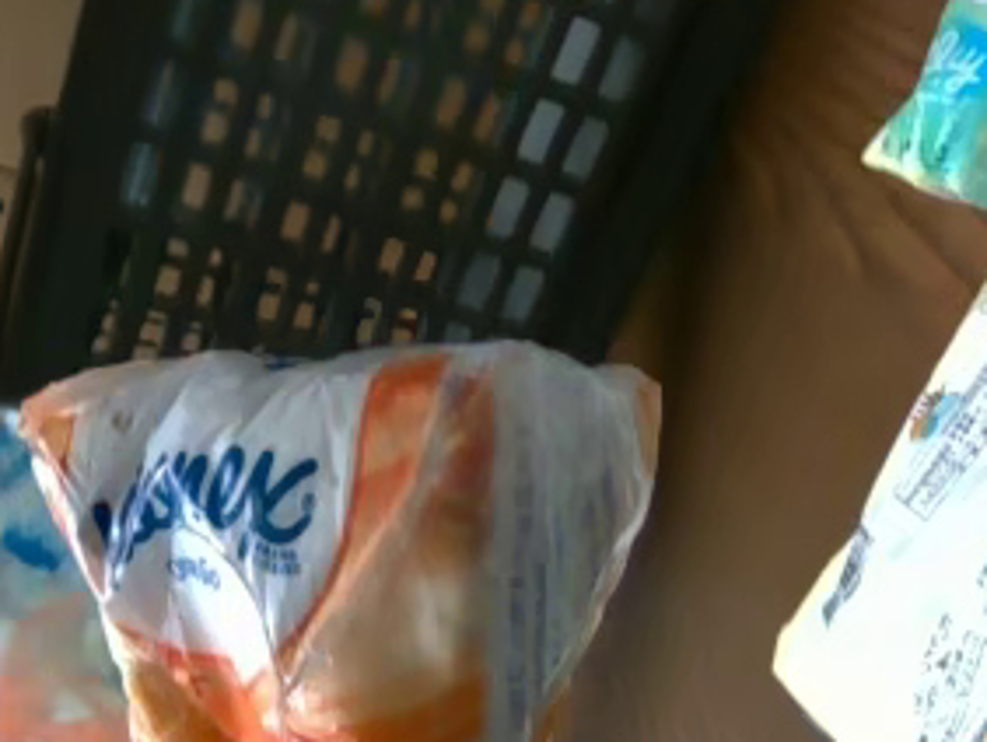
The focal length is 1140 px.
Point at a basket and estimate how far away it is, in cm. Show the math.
Pixel: (425, 26)
Edges: (26, 127), (715, 127)
Span in pixels = 715 - 26 = 689 px
Actual span ~ 29.5 cm
Distance = focal length * actual span / span in pixels = 1140 * 29.5 / 689 = 48.8 cm
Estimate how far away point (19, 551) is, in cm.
108.1
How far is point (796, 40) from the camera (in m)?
0.45
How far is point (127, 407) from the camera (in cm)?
9.6
